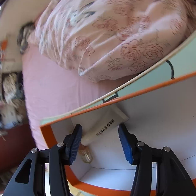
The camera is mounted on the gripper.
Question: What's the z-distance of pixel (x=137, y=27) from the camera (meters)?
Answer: 0.104m

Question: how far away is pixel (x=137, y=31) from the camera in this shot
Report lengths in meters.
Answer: 0.105m

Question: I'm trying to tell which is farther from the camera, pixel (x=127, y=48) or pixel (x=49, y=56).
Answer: Pixel (x=49, y=56)

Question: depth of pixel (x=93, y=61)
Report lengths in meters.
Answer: 0.174m

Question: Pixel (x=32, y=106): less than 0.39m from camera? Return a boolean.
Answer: False

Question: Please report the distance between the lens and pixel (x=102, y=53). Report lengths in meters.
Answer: 0.156m

